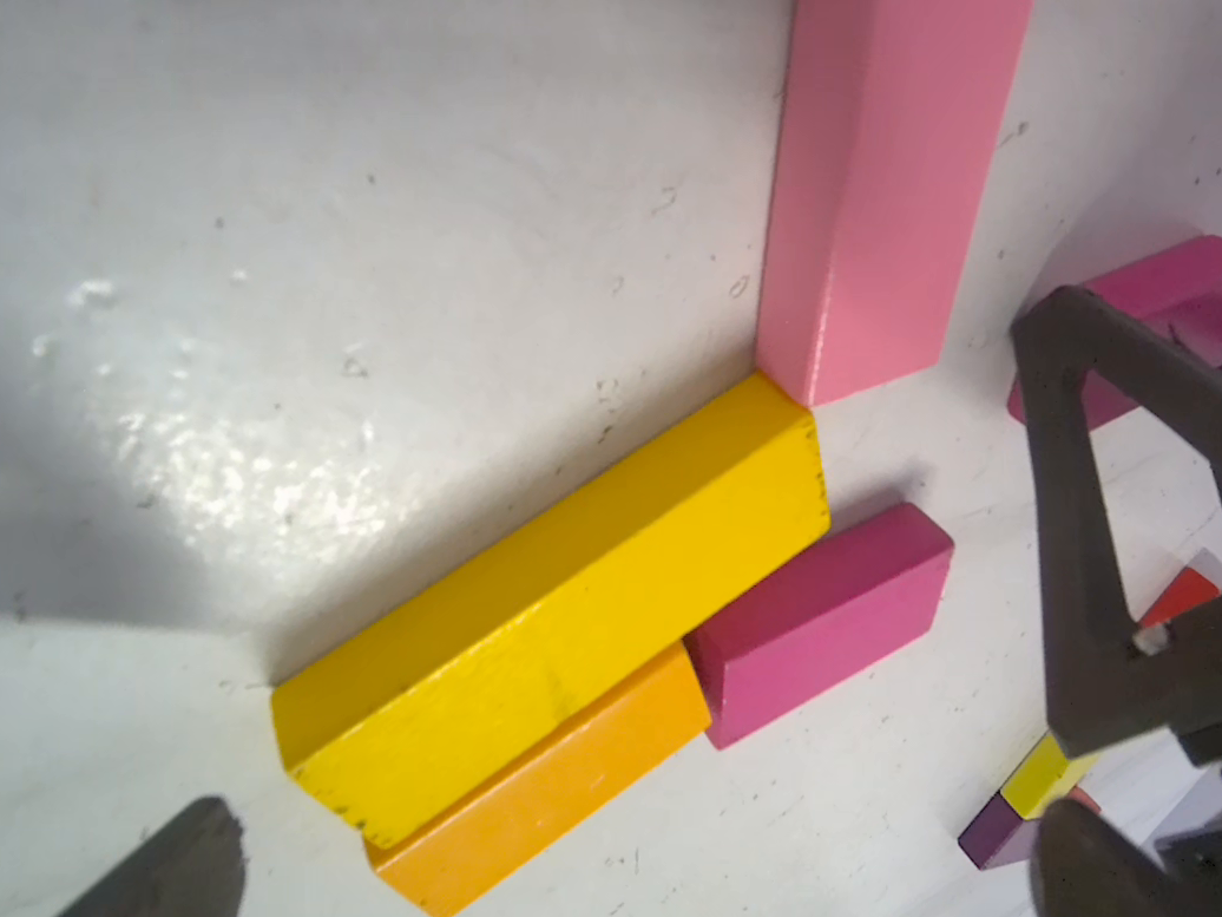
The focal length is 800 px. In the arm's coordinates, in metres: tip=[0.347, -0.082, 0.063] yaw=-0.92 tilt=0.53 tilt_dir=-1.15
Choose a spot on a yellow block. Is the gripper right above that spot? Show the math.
Yellow block: pixel (432, 701)
Going straight down, the gripper lands at: (540, 645)
Error right in the picture ≈ -0.016 m
Error up in the picture ≈ -0.001 m
Picture right, in the arm's axes = (cos(yaw), sin(yaw)) = (cos(-0.92), sin(-0.92)) = (0.606, -0.796)
Picture up, in the arm's axes = (-sin(yaw), cos(yaw)) = (0.796, 0.606)
Move = error right · picture right + error up · picture up = -0.016 · (0.606, -0.796) + (-0.001) · (0.796, 0.606) = (-0.010, 0.012) m
Target = tip + move = (0.347, -0.082) + (-0.010, 0.012) = (0.337, -0.070) m
Distance to move = √((-0.010)² + 0.012²) = 0.016 m
Lined up (within 0.02 m)? 0.016 < 0.02, so yes
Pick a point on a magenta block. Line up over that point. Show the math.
Magenta block: pixel (1195, 288)
Going straight down, the gripper lands at: (540, 645)
Error right in the picture ≈ 0.156 m
Error up in the picture ≈ 0.017 m
Picture right, in the arm's axes = (cos(yaw), sin(yaw)) = (cos(-0.92), sin(-0.92)) = (0.606, -0.796)
Picture up, in the arm's axes = (-sin(yaw), cos(yaw)) = (0.796, 0.606)
Move = error right · picture right + error up · picture up = 0.156 · (0.606, -0.796) + 0.017 · (0.796, 0.606) = (0.108, -0.114) m
Target = tip + move = (0.347, -0.082) + (0.108, -0.114) = (0.455, -0.196) m
Distance to move = √(0.108² + (-0.114)²) = 0.157 m
Lined up before moving (within 0.02 m)? 0.157 ≥ 0.02, so no
